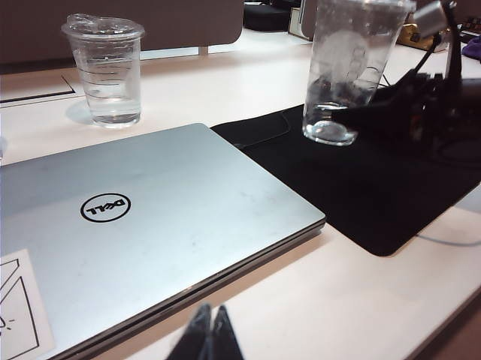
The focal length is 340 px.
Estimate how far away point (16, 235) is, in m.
0.265
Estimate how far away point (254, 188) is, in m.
0.340
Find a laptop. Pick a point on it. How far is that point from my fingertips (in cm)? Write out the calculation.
Where the fingertips would meet: pixel (213, 317), depth ≈ 9.5 cm
Laptop: pixel (136, 225), depth ≈ 28.4 cm
Forward = object depth - fingertip depth = 28.4 - 9.5 = 18.9 cm
Right of the fingertips ≈ -8.2 cm
Down from the fingertips ≈ -0.1 cm
Total distance = √(forward² + right² + down²) = √(18.9² + (-8.2)² + (-0.1)²) = 20.6 cm
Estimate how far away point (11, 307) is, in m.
0.214
